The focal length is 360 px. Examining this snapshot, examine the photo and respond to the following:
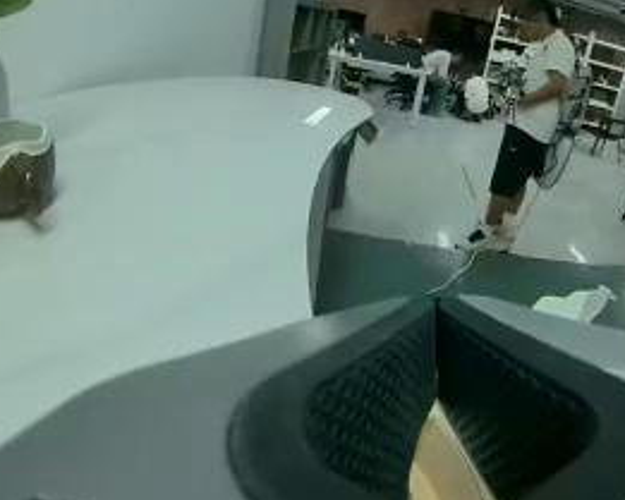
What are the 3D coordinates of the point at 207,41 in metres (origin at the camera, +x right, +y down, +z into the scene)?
(-0.363, -0.614, 1.029)

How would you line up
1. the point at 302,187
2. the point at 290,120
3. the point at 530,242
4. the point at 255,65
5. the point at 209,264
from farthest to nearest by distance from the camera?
the point at 530,242 → the point at 255,65 → the point at 290,120 → the point at 302,187 → the point at 209,264

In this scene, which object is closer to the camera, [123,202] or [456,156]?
[123,202]

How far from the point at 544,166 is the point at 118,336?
208.3 centimetres

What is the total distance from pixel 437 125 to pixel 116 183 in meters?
4.378

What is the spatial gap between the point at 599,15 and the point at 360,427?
5.156m

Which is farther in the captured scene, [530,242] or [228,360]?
[530,242]

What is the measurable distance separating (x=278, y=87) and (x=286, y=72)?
0.665 metres

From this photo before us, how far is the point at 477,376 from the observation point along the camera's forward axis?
0.306 ft

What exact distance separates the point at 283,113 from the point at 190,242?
444mm

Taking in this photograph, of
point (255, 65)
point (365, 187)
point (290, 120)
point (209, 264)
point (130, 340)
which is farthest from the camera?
point (365, 187)

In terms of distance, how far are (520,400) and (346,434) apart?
4.0 centimetres

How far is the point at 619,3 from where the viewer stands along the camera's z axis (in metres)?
2.747

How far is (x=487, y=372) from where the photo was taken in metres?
0.089

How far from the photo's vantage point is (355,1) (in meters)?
3.948

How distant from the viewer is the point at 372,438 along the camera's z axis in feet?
0.304

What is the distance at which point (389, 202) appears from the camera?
8.140 ft

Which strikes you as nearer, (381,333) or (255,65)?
(381,333)

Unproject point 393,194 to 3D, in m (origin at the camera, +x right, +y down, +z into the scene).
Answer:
(0.575, -0.382, 2.573)

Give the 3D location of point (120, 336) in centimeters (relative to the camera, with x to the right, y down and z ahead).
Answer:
(-13.0, 6.3, 26.0)

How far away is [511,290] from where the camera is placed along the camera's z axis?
1453mm

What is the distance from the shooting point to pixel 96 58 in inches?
26.48

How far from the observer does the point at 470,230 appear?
7.408 ft
